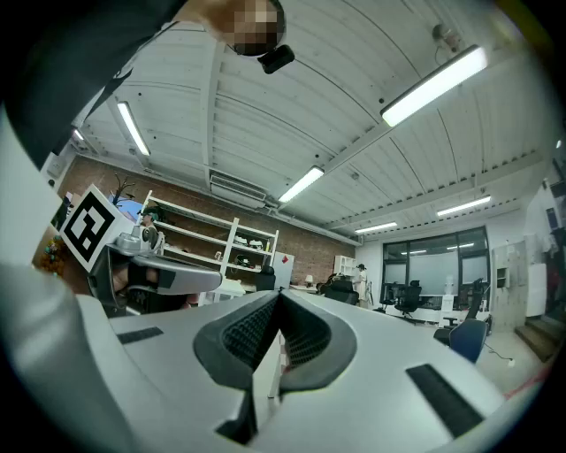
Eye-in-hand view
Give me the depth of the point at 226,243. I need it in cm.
271.1
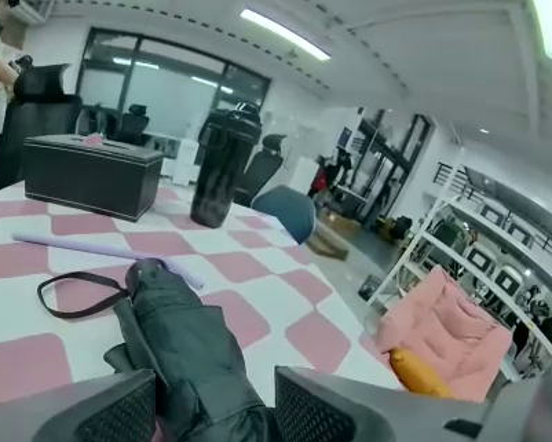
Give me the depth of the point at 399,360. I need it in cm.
73.1
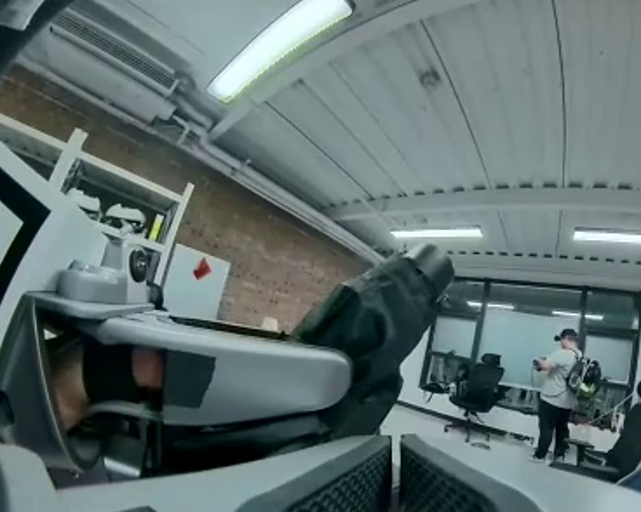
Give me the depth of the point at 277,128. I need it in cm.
279.8
